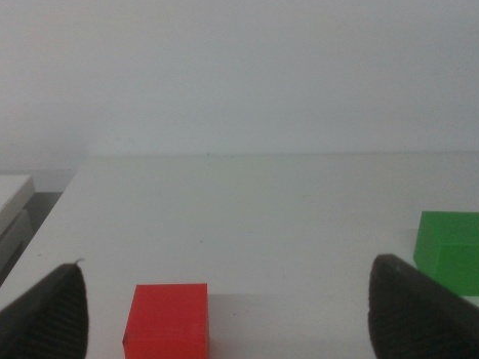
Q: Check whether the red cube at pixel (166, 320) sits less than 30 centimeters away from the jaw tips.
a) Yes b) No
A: a) Yes
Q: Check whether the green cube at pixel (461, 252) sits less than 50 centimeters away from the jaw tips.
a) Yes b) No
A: a) Yes
